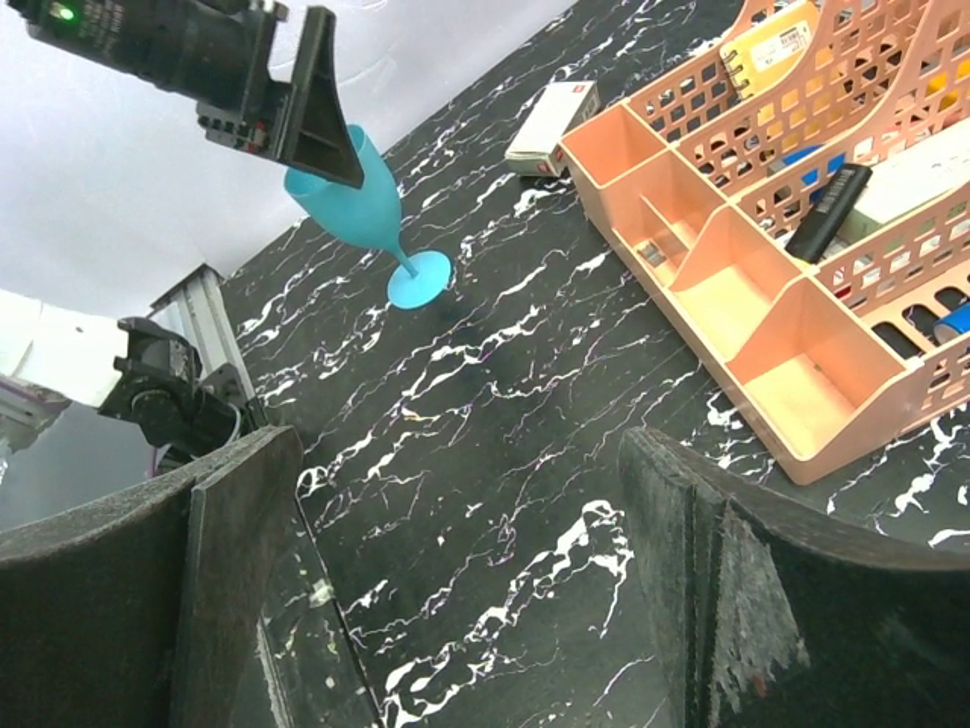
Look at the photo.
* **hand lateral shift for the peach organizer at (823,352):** Right: 231 millimeters
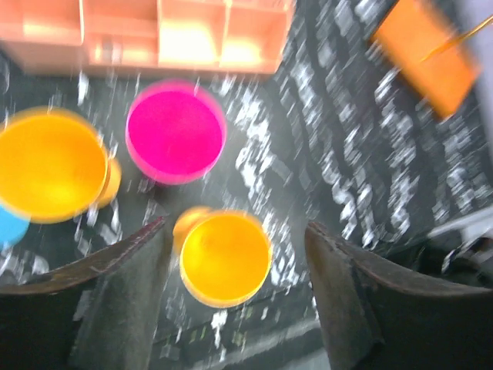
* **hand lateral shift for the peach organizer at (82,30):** Left: 164 millimeters
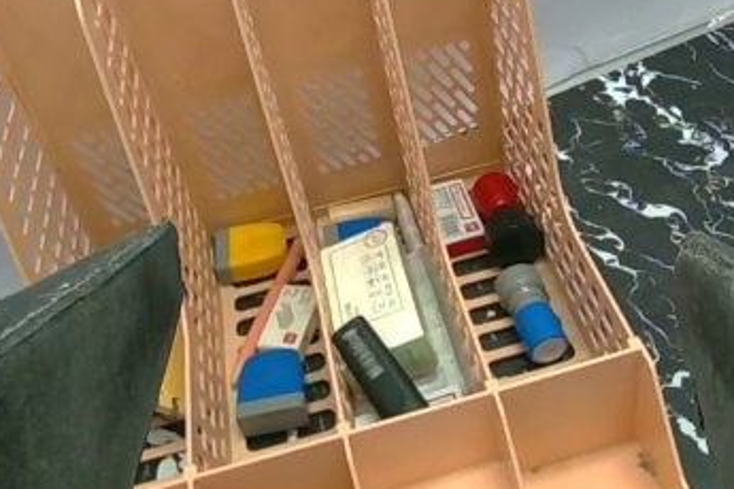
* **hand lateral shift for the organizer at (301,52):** Left: 92 millimeters
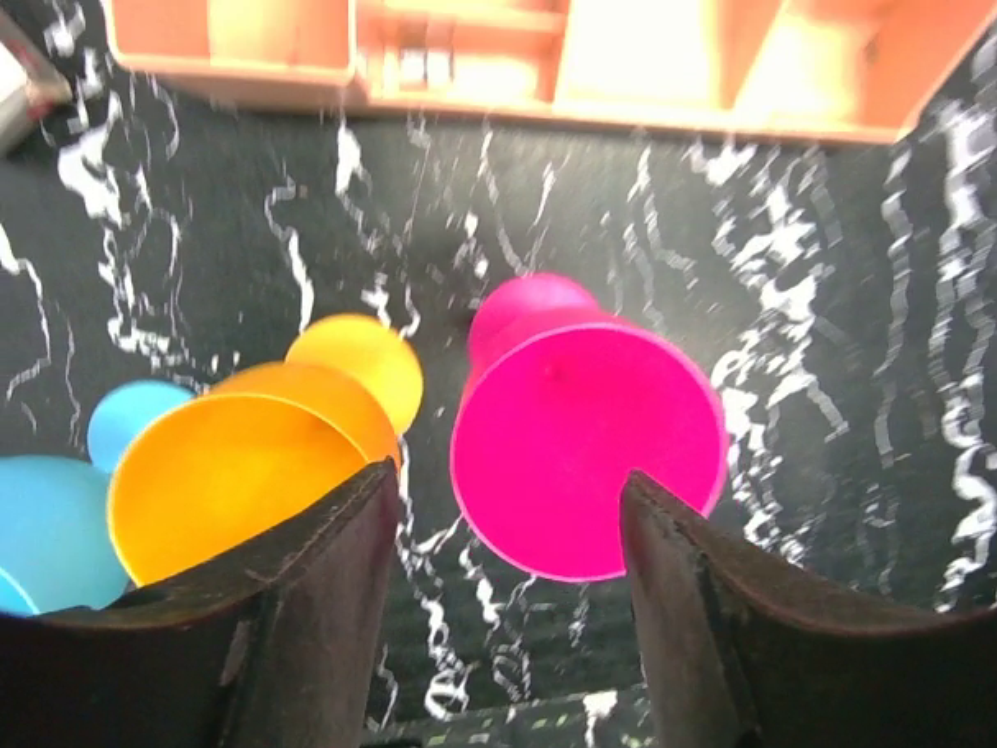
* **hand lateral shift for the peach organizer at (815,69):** Right: 148 millimeters
